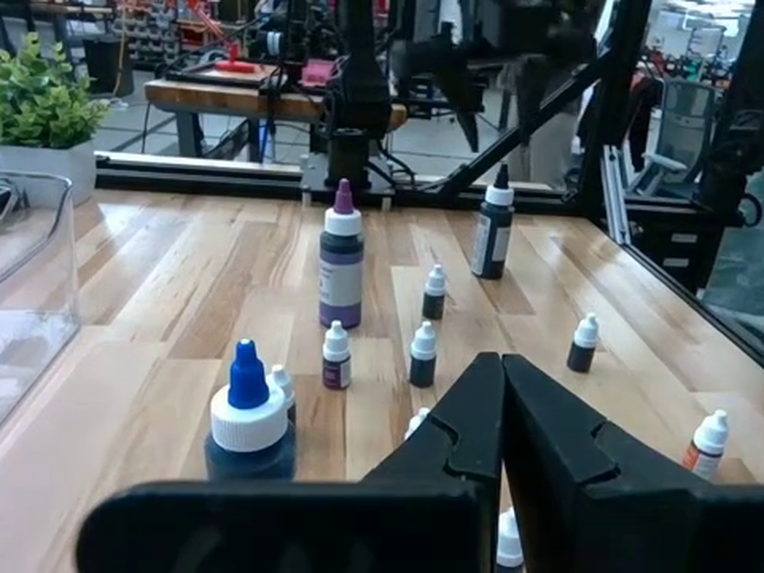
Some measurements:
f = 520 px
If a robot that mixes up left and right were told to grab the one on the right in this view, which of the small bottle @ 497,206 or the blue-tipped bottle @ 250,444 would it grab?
the blue-tipped bottle
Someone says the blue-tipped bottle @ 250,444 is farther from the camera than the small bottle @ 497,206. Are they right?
no
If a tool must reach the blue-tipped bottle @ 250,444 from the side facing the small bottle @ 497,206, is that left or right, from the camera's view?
right
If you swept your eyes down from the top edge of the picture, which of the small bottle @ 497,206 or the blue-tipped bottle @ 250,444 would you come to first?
the small bottle
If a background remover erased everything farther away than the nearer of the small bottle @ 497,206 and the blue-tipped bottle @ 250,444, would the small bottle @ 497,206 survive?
no
